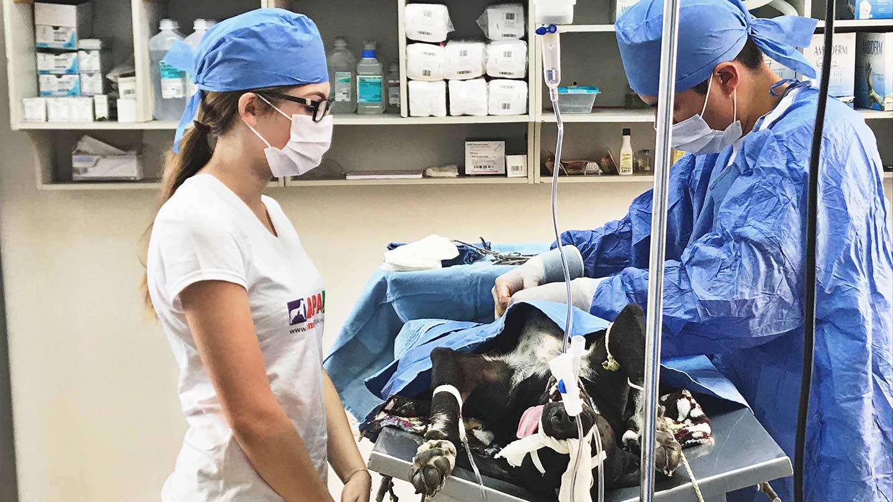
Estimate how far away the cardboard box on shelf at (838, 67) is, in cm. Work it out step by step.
Edges: (847, 32), (847, 102)
Physical span ≈ 20.3 cm
Span in the image = 102 − 32 = 70 px
Focal length ≈ 810 px
Depth = focal length × physical span / span in the image = 810 × 20.3 / 70 = 234.9 cm
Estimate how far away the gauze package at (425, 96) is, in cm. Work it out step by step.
Edges: (407, 98), (446, 98)
Physical span ≈ 11.1 cm
Span in the image = 446 − 407 = 39 px
Depth = focal length × physical span / span in the image = 810 × 11.1 / 39 = 230.5 cm
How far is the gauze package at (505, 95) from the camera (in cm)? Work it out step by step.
Edges: (488, 97), (528, 97)
Physical span ≈ 11.4 cm
Span in the image = 528 − 488 = 40 px
Depth = focal length × physical span / span in the image = 810 × 11.4 / 40 = 230.8 cm
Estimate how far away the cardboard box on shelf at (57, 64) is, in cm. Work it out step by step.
Edges: (36, 63), (78, 63)
Physical span ≈ 12.2 cm
Span in the image = 78 − 36 = 42 px
Depth = focal length × physical span / span in the image = 810 × 12.2 / 42 = 235.3 cm
